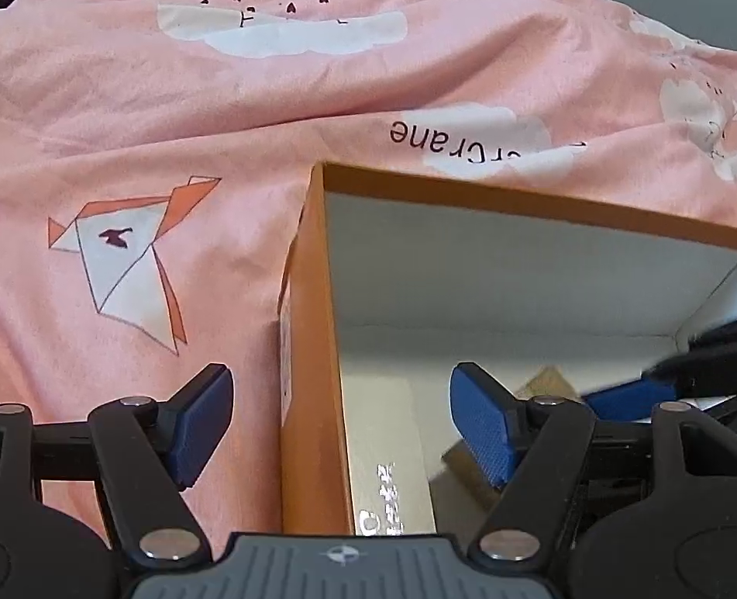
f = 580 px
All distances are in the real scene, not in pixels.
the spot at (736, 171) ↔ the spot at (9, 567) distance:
0.755 m
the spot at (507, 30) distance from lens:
0.482 m
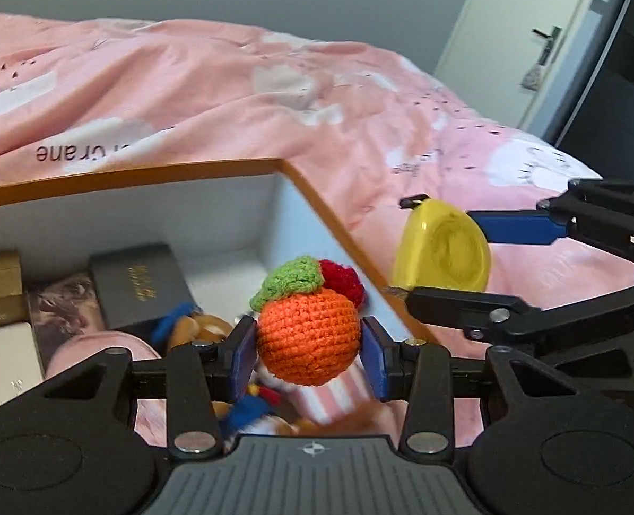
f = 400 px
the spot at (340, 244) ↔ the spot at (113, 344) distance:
0.180 m
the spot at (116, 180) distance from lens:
0.256 m
